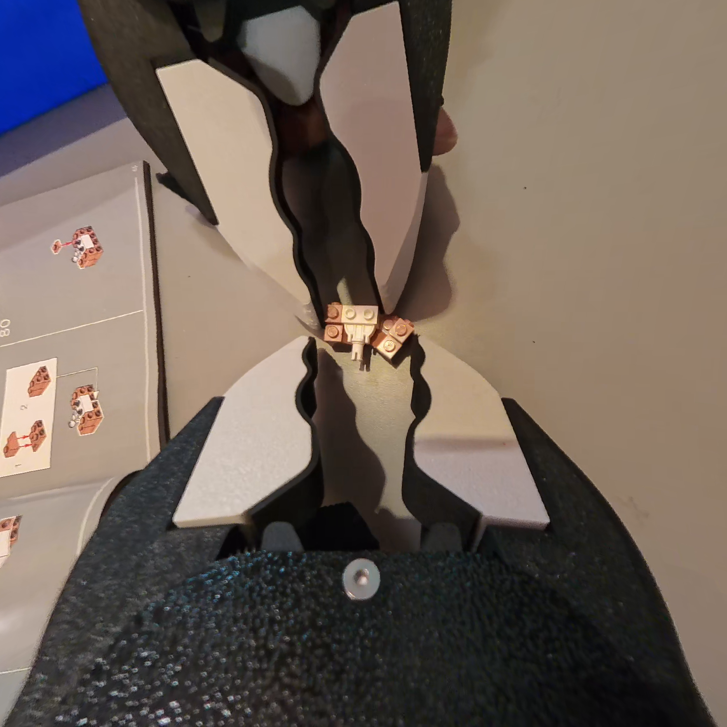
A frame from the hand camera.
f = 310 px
Between the point at [531, 410] and the point at [251, 293], the one that comes first in depth is the point at [531, 410].
The estimated distance from the point at [207, 351] to the point at [382, 484] is 11.1 cm.
The estimated depth of the point at [382, 484] from the camera is 13.9 cm.
Looking through the camera, the point at [207, 351] is about 16.4 cm away.
